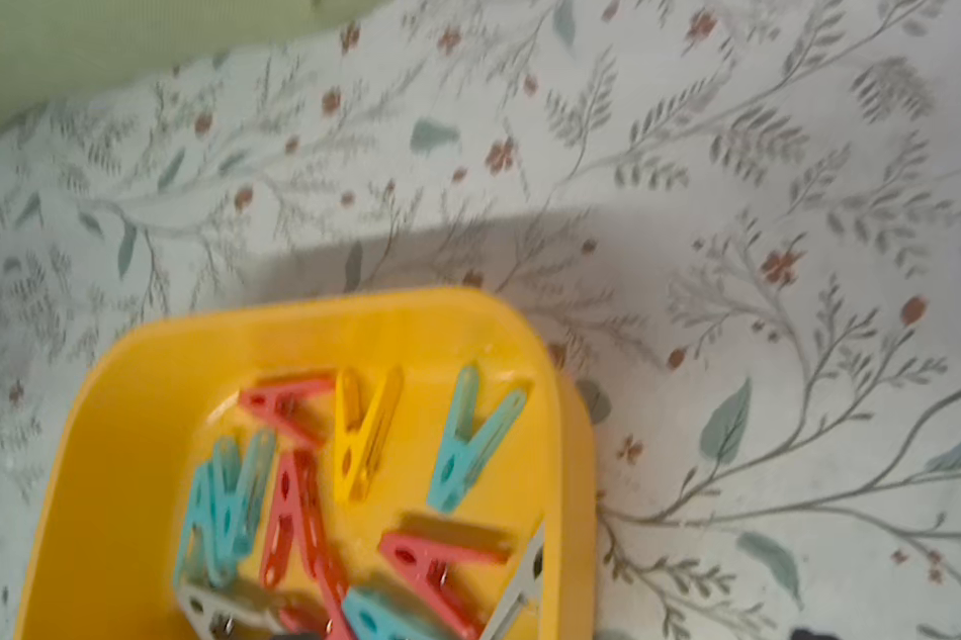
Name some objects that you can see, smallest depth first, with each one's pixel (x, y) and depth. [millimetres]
- teal clothespin: [463, 455], 283 mm
- red clothespin: [294, 515], 309 mm
- yellow clothespin: [359, 433], 313 mm
- teal clothespin: [223, 514], 328 mm
- red clothespin: [274, 405], 333 mm

